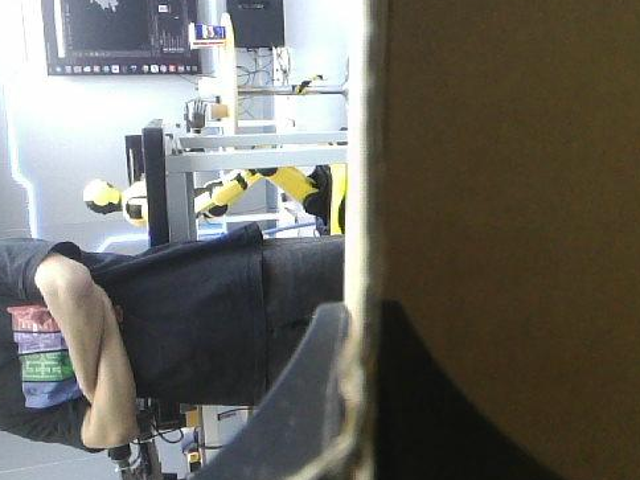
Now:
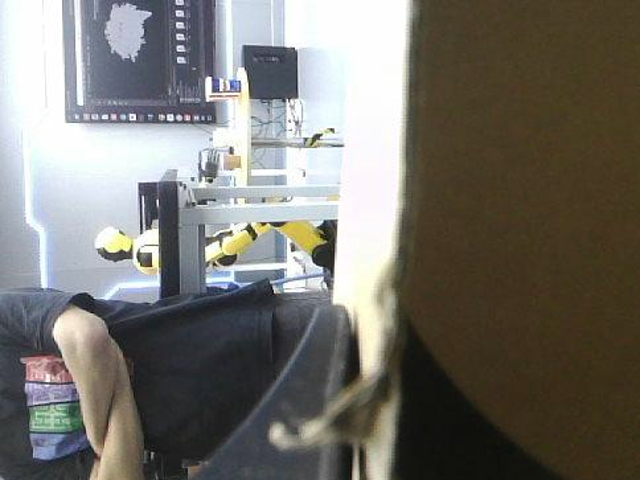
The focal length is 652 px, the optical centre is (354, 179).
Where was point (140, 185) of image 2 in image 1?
[127, 138]
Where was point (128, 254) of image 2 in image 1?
[118, 206]
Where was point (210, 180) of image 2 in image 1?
[198, 131]
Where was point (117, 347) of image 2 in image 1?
[103, 294]
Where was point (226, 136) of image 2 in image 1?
[212, 86]
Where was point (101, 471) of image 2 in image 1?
[93, 419]
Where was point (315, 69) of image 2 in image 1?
[301, 16]
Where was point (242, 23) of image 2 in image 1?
out of view
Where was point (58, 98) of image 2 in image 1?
[38, 50]
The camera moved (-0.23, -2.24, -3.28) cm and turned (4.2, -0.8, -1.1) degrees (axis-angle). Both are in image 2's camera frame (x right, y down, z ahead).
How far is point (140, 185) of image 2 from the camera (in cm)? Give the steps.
Same point in image 1: (127, 138)
Lens distortion: small
Corrected for the turn = (127, 138) rotated by (-4.2, 0.8, 1.1) degrees = (138, 182)
Disparity in y = 182 - 185 = -3 px, too small to triangulate
Estimated depth ≈ 457.5 cm
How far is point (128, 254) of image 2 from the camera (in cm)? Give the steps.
Same point in image 1: (118, 206)
Lens distortion: small
Corrected for the turn = (118, 206) rotated by (-4.2, 0.8, 1.1) degrees = (126, 249)
Disparity in y = 249 - 254 = -5 px, too small to triangulate
Estimated depth ≈ 351.6 cm
